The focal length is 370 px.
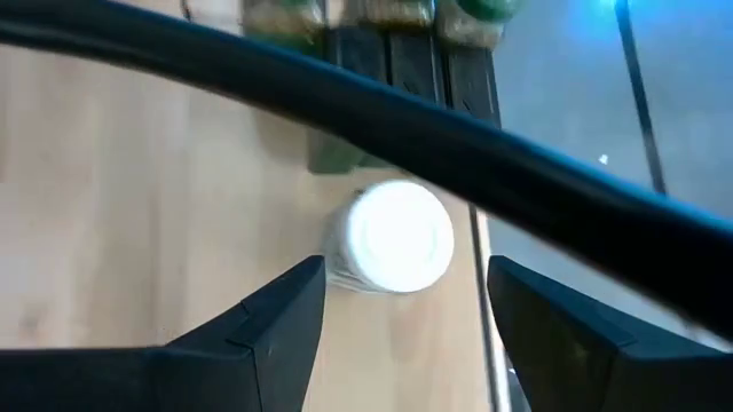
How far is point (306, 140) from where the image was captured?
10.04 inches

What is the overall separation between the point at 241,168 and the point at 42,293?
145 mm

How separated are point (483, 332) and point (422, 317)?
0.167 feet

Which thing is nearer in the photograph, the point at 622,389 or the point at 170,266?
the point at 622,389

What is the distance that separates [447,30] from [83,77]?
9.98 inches

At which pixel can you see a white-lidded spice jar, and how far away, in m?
(394, 238), 0.144 m

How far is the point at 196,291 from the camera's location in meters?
0.219

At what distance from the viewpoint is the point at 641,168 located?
5.145 feet

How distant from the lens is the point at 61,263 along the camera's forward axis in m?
0.236

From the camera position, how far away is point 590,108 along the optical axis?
153.9 cm

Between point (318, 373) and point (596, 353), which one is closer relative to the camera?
point (596, 353)

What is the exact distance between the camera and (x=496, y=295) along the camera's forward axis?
3.89 inches

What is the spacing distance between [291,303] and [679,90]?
2287mm

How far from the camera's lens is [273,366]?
0.218ft

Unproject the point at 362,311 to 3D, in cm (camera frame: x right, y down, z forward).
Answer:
(-0.8, 6.8, 24.5)

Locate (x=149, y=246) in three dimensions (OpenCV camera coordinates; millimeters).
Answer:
(-154, 26, 253)

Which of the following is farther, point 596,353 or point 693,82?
point 693,82

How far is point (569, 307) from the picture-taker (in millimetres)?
72
